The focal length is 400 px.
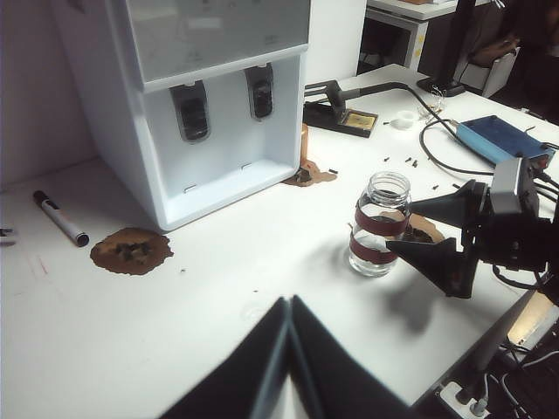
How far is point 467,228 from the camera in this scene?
1.478 ft

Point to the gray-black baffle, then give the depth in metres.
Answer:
[260, 89], 0.530 metres

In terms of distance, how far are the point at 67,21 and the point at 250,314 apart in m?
0.45

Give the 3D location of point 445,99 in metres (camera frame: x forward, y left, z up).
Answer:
(0.919, -0.364, 0.257)

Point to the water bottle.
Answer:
(376, 226)

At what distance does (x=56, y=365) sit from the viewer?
427 millimetres

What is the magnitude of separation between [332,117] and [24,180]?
58.0cm

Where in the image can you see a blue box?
(499, 139)

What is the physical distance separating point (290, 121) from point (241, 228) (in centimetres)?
18.0

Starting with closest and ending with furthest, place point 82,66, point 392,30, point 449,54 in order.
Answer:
point 82,66 < point 449,54 < point 392,30

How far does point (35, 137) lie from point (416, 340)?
65.6 centimetres

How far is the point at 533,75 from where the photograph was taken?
2.12 metres

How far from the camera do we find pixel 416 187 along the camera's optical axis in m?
0.67

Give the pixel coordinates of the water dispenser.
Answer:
(202, 104)

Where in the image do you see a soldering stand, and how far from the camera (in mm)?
(349, 119), 820 mm

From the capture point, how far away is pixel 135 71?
0.41 meters

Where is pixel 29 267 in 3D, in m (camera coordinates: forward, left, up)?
(0.531, 0.344, -0.076)

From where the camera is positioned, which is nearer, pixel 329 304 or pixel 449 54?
pixel 329 304

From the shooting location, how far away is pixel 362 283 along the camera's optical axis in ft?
1.66

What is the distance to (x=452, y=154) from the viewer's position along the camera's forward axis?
2.443ft

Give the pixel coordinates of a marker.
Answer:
[59, 218]

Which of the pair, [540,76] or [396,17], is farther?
[540,76]

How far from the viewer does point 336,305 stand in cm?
48.0
